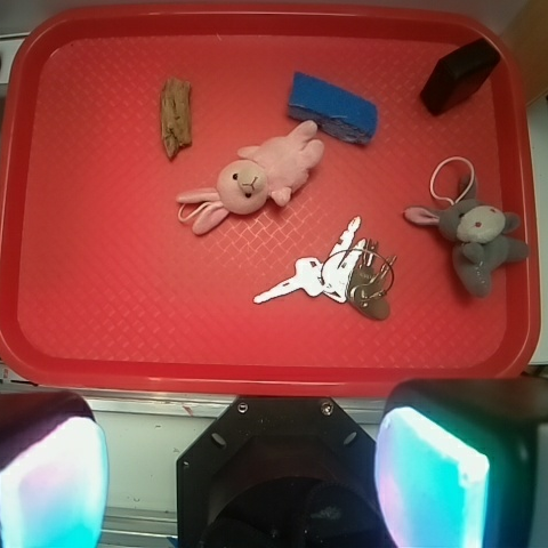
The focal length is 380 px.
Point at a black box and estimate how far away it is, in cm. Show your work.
Location: (459, 77)
Endpoints: (426, 107), (490, 43)
Apparent span = √((490 - 426)² + (107 - 43)²) = 91 px
Physical span ≈ 6.0 cm
Depth = focal length · physical span / apparent span = 380 · 6.0 / 91 = 25.1 cm
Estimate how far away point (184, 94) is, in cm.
28.9
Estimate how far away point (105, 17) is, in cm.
29.5
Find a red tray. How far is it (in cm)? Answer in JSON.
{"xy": [55, 341], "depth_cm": 28.1}
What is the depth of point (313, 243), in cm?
28.1
